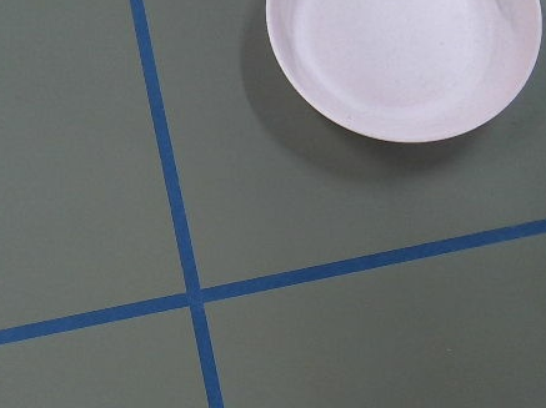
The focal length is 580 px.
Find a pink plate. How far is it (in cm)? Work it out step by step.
Pixel: (409, 45)
Opposite edges: (273, 45), (539, 45)
Size in the image = 539 - 273 = 266 px
Actual size ≈ 19.2 cm
Depth = focal length · actual size / size in the image = 580 · 19.2 / 266 = 41.9 cm
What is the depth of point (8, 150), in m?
0.43
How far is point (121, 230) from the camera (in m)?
0.42
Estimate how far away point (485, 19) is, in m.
0.44
